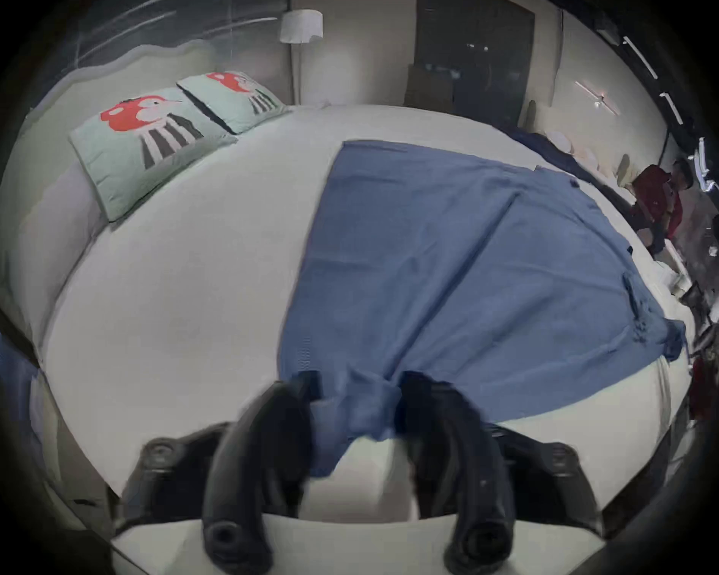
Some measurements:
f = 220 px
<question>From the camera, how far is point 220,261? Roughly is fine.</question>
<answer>17 centimetres</answer>
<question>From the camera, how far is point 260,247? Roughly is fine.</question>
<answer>18 centimetres</answer>
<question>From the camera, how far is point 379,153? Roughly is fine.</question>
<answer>31 centimetres</answer>
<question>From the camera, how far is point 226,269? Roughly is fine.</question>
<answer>17 centimetres</answer>
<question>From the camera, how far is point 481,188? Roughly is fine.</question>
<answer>24 centimetres</answer>
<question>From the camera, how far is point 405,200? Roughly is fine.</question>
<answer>22 centimetres</answer>
